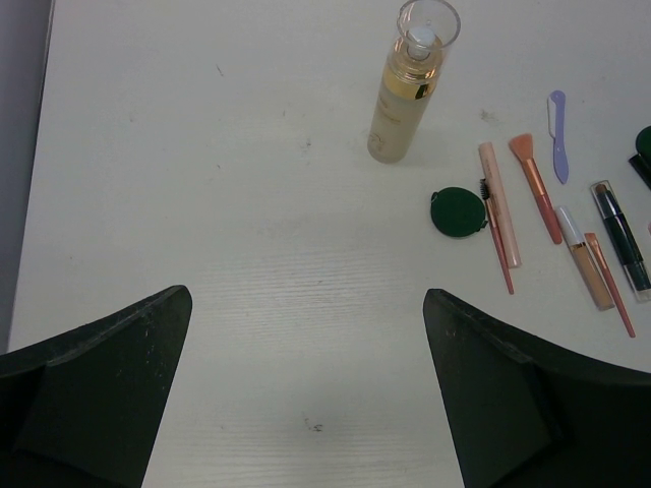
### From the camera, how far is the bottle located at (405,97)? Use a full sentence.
From the lens, the bottle located at (405,97) is about 30 cm away.

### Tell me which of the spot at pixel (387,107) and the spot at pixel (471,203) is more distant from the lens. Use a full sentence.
Between the spot at pixel (387,107) and the spot at pixel (471,203), the one lying at greater depth is the spot at pixel (471,203).

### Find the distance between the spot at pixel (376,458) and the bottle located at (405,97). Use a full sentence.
The segment joining the spot at pixel (376,458) and the bottle located at (405,97) has a length of 30 cm.

